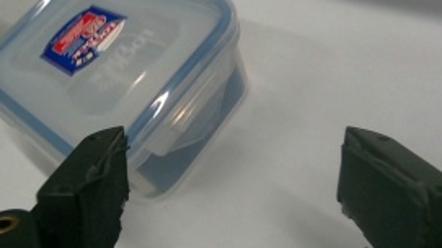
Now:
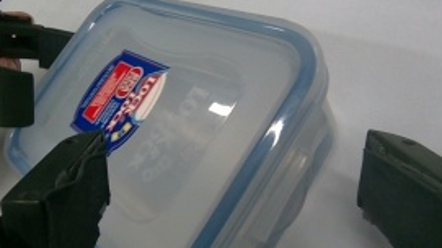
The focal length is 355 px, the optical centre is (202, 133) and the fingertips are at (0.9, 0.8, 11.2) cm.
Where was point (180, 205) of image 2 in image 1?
[127, 104]
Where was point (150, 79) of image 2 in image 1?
[112, 24]
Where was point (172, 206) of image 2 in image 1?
[120, 105]
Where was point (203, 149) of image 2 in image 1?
[144, 69]
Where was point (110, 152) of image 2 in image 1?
[74, 73]
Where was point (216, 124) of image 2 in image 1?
[156, 54]
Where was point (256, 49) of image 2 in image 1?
[193, 8]
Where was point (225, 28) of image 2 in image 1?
out of view
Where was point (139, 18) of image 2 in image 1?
out of view
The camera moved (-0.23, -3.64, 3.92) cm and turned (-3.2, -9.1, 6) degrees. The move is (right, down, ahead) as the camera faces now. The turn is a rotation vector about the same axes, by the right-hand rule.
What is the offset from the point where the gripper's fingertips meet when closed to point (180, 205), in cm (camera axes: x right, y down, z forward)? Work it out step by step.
Same point in image 1: (127, 104)
Lens distortion: small
With the camera's turn undone = (127, 104) rotated by (3.2, 9.1, -6) degrees = (181, 90)
Shift in y = 90 − 205 = -115 px
Pixels from centre = 90 − 133 = -43 px
Depth = (focal length × move down − pixels from centre × move ahead) / shift = (355 × (-3.64) − (-43) × 3.92) / (-115) = (-1292.2 − (-168.56)) / (-115) = -1123.64 / (-115) = 9.8 cm
Right of the camera = (x − centre x) × depth / focal length = (180 − 202) × 9.8 / 355 = -0.6 cm
Down from the camera = (y − centre y) × depth / focal length = (205 − 133) × 9.8 / 355 = 2.0 cm
From the fingertips = (right, down, depth) − fingertips = (-0.6, 2.0, 9.8) − (0.9, 0.8, 11.2) = (-1.5, 1.2, -1.4) cm
Between the fingers? yes
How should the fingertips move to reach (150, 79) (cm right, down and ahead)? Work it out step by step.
Same point in image 1: (112, 24)
Lens distortion: small
With the camera's turn undone = (112, 24) rotated by (3.2, 9.1, -6) degrees = (157, 13)
Shift in y = 13 − 79 = -66 px
Pixels from centre = 13 − 133 = -120 px
Depth = (focal length × move down − pixels from centre × move ahead) / shift = (355 × (-3.64) − (-120) × 3.92) / (-66) = (-1292.2 − (-470.4)) / (-66) = -821.8 / (-66) = 12.5 cm
Right of the camera = (x − centre x) × depth / focal length = (150 − 202) × 12.5 / 355 = -1.8 cm
Down from the camera = (y − centre y) × depth / focal length = (79 − 133) × 12.5 / 355 = -1.9 cm
From the fingertips = (right, down, depth) − fingertips = (-1.8, -1.9, 12.5) − (0.9, 0.8, 11.2) = (-2.7, -2.7, 1.3) cm
Between the fingers? no
